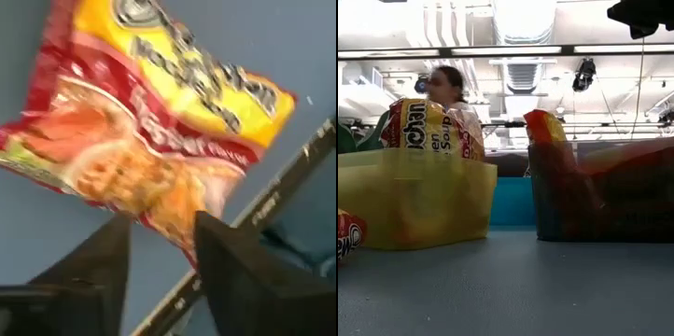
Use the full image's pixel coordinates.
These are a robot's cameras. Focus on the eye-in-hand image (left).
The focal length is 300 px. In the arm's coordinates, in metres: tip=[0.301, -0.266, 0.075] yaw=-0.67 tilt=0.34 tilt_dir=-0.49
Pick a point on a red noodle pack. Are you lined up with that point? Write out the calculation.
Red noodle pack: at (142, 140)
Spot straight below the gripper: (142, 201)
Offset right in the image ≈ 0.001 m
Offset up in the image ≈ 0.026 m
Image right, in the arm's axes = (cos(yaw), sin(yaw)) = (cos(-0.67), sin(-0.67)) = (0.784, -0.621)
Image up, in the arm's axes = (-sin(yaw), cos(yaw)) = (0.621, 0.784)
Move = offset right * image right + offset up * image up = 0.001 * (0.784, -0.621) + 0.026 * (0.621, 0.784) = (0.017, 0.020) m
Goal = tip + move = (0.301, -0.266) + (0.017, 0.020) = (0.318, -0.246) m
Length of the move = sqrt(0.017^2 + 0.020^2) = 0.026 m
Lined up (within 0.02 m)? 0.026 >= 0.02, so no
